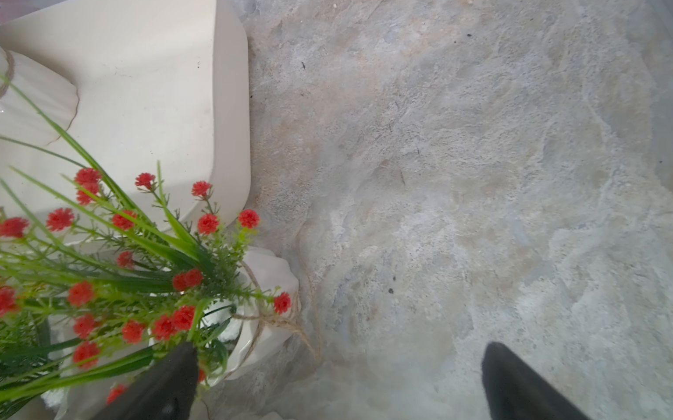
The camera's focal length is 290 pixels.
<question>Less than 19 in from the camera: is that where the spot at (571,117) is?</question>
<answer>Yes</answer>
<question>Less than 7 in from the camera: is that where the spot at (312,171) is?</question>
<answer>No</answer>
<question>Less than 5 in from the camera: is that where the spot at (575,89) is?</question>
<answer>No</answer>
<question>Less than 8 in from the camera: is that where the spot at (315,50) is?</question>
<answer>No</answer>
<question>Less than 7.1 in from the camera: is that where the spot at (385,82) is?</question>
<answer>No</answer>
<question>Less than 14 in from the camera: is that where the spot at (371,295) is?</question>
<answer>Yes</answer>
